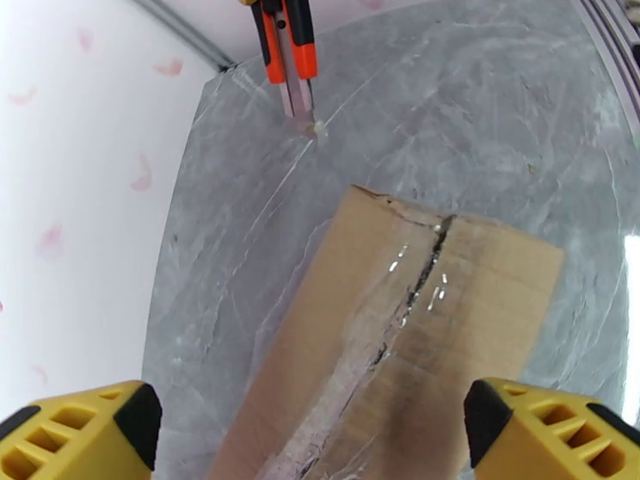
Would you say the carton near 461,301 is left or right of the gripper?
Should be right.
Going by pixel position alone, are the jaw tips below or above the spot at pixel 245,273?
The jaw tips appear below the spot at pixel 245,273 in the picture.
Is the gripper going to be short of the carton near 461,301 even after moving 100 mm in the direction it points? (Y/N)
N
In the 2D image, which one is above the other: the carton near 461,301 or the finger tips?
In the 2D image, the carton near 461,301 is above the finger tips.
